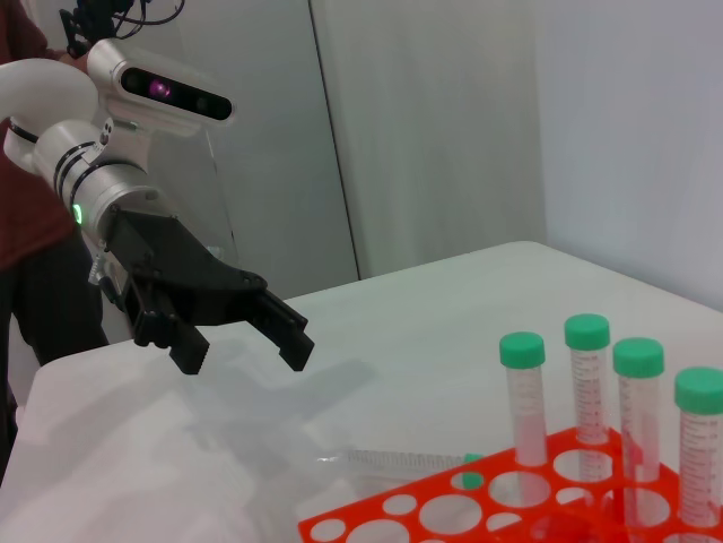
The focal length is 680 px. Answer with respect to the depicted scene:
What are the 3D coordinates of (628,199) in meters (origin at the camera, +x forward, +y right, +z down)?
(0.681, 0.257, -0.073)

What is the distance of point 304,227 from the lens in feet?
5.824

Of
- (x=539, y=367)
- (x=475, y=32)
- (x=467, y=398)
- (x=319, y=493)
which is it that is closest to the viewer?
(x=539, y=367)

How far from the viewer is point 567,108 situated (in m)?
0.737

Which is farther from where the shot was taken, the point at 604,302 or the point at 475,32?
the point at 475,32

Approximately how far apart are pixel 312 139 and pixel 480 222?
71.1cm

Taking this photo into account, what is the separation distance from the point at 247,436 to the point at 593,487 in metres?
0.272

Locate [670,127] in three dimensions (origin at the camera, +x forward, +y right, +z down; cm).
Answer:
(60.3, 26.3, -12.8)

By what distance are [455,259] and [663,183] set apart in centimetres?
26.2

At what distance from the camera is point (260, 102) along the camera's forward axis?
1670 mm

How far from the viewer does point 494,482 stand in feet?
1.046

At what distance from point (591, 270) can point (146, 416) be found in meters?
0.467

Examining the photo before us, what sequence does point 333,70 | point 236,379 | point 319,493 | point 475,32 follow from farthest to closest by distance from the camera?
1. point 333,70
2. point 475,32
3. point 236,379
4. point 319,493

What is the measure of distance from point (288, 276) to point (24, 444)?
1288 millimetres

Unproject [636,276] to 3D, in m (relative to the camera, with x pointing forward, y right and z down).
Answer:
(0.699, 0.271, 0.003)

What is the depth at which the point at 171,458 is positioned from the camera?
48.4cm

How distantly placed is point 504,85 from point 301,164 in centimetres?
84.2

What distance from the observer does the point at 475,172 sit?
1.108 metres

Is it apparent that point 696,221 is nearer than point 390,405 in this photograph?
No

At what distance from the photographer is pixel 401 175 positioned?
4.571 ft

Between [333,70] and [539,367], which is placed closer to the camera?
[539,367]

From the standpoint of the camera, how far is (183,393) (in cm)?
57.7

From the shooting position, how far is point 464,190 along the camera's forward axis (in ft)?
3.800
